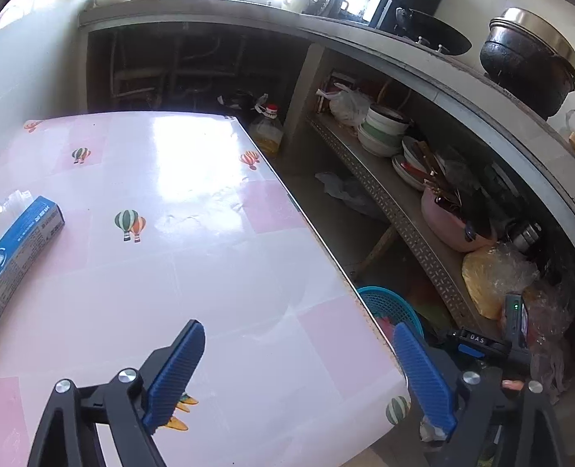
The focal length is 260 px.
point <113, 345> observed depth: 0.167 metres
depth at point <332, 382>: 0.199 metres
distance from camera to point <420, 293>: 0.776 metres
